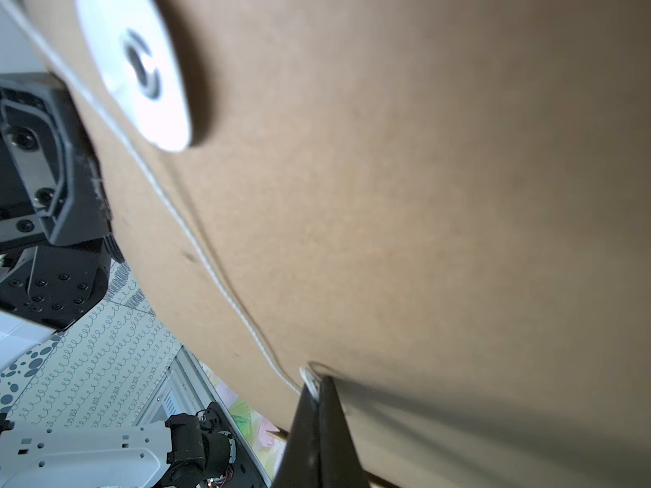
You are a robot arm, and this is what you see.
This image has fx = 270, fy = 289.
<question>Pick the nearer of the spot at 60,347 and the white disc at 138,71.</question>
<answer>the white disc at 138,71</answer>
